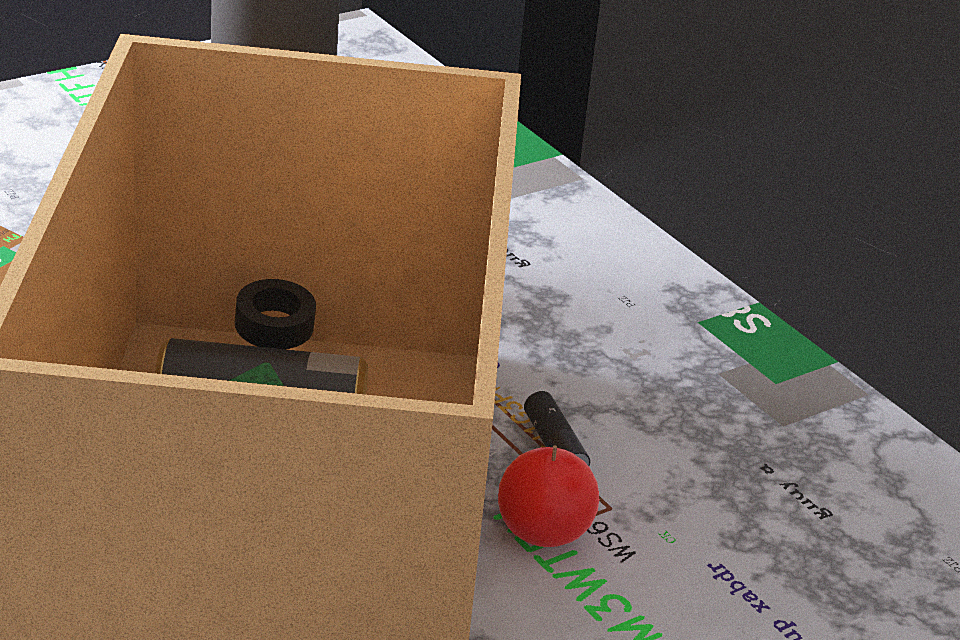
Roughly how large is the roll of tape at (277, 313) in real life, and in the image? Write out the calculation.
Physical size: about 5.1 cm
Edge pixels: (236, 310), (314, 317)
Apparent size = sqrt((314 - 236)^2 + (317 - 310)^2) = 78 px
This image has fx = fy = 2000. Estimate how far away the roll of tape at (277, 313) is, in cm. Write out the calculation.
Depth = focal length * physical size / apparent size = 2000 * 5.1 / 78 = 130.8 cm
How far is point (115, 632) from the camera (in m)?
1.067
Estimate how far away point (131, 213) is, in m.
1.344
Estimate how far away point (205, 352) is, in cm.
129.0
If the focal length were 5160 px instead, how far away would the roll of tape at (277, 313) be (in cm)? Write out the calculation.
Depth = focal length * physical size / apparent size = 5160 * 5.1 / 78 = 337.4 cm
